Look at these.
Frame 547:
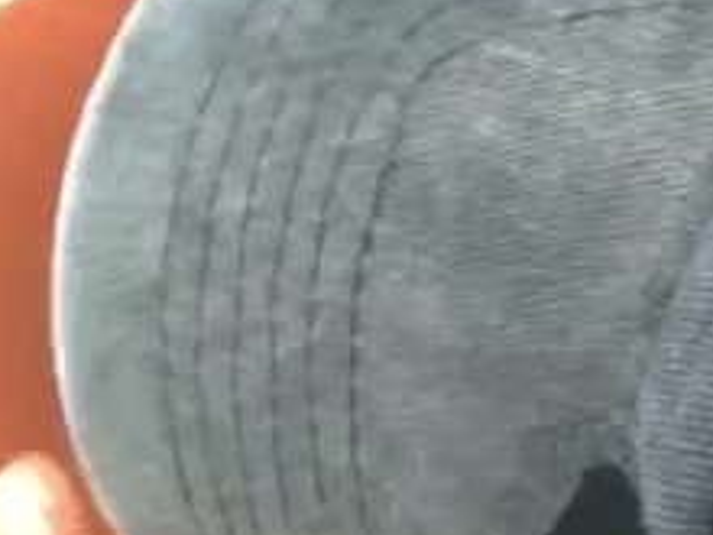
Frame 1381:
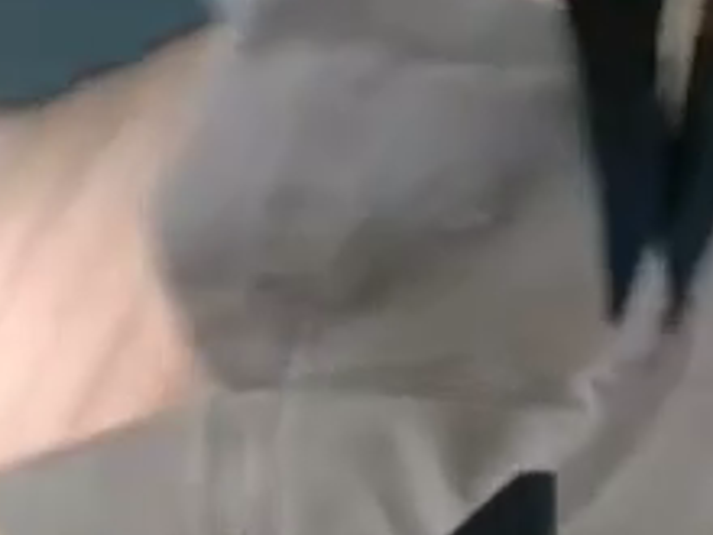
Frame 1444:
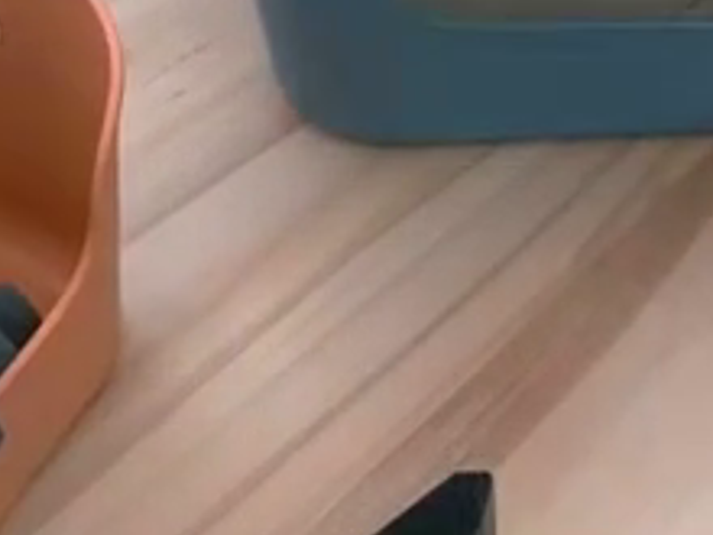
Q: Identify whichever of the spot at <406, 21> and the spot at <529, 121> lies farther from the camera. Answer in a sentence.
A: Between the spot at <529, 121> and the spot at <406, 21>, the one that lies farther from the camera is the spot at <529, 121>.
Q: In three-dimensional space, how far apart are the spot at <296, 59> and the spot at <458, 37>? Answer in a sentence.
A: From the spot at <296, 59> to the spot at <458, 37> it is 6.2 centimeters.
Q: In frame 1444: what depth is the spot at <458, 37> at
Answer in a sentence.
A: Seen from the camera, the spot at <458, 37> lies at a depth of 35.3 centimeters.
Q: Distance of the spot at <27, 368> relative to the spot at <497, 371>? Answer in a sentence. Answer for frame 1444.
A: The Euclidean distance from the spot at <497, 371> to the spot at <27, 368> measures 15.2 centimeters.
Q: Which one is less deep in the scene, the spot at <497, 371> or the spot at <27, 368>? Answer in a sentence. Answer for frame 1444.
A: Measured from the camera, the closer of the spot at <497, 371> and the spot at <27, 368> is the spot at <27, 368>.
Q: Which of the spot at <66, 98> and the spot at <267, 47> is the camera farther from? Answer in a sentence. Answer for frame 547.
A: Of the spot at <66, 98> and the spot at <267, 47>, the camera is farther from the spot at <66, 98>.
